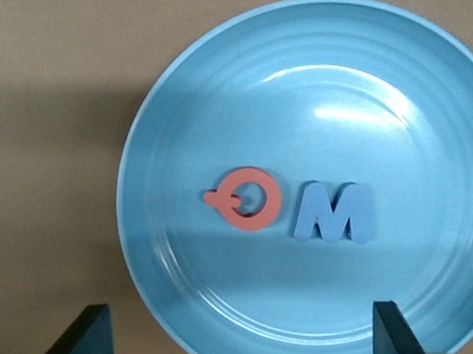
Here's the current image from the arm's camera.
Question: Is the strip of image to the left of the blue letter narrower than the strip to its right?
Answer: no

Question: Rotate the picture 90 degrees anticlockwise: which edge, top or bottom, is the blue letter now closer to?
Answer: top

